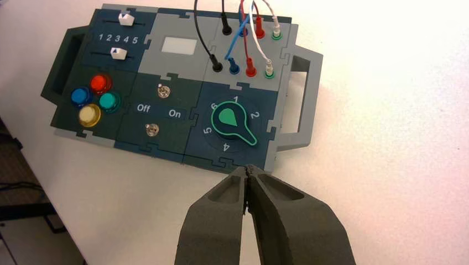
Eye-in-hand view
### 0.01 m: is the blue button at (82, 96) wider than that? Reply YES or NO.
YES

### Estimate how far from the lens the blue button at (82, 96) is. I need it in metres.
0.329

